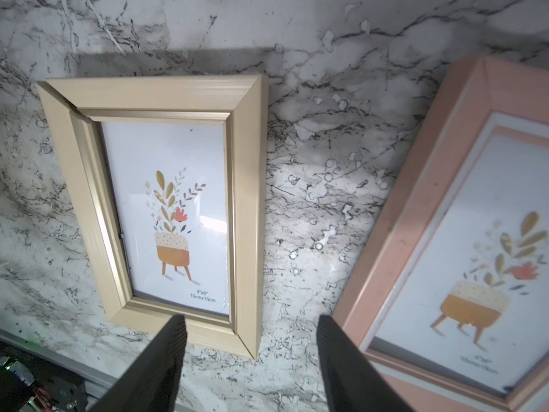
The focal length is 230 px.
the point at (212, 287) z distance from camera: 192mm.
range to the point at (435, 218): 130mm.
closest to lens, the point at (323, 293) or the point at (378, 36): The point at (378, 36).
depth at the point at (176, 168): 160mm.
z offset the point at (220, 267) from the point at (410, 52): 58mm.
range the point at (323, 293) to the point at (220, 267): 82mm.
